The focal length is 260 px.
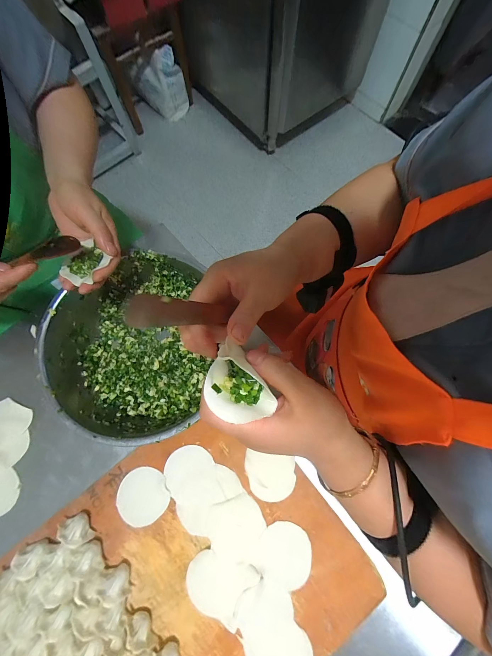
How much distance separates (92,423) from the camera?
0.36 metres

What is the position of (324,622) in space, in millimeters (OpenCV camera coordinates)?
(103, 387, 344)

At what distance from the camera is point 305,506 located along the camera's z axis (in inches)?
15.02

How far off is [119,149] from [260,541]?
5.339 feet

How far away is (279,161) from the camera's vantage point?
1347 millimetres

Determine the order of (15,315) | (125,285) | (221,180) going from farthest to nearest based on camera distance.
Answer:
(221,180) → (15,315) → (125,285)

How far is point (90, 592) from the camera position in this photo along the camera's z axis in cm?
33.6

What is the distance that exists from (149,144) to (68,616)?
170.9cm

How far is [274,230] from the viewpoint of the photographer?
3.977 feet

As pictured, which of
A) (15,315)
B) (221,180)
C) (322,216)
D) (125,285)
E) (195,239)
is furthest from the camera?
(221,180)

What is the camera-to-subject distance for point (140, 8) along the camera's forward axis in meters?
1.00

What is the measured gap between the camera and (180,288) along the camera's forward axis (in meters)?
0.46

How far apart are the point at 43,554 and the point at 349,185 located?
0.62 metres

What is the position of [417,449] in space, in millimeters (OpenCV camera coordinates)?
(139, 98, 212)

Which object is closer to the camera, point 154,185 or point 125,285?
point 125,285

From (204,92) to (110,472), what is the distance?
179.3 centimetres

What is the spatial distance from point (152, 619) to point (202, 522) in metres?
0.13

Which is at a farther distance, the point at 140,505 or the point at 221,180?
the point at 221,180

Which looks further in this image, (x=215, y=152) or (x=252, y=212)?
(x=215, y=152)

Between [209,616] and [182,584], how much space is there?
0.168 ft

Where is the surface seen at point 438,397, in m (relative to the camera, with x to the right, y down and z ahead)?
(0.147, 0.053, 0.200)

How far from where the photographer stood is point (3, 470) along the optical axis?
16.11 inches

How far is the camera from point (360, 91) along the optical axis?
4.184ft
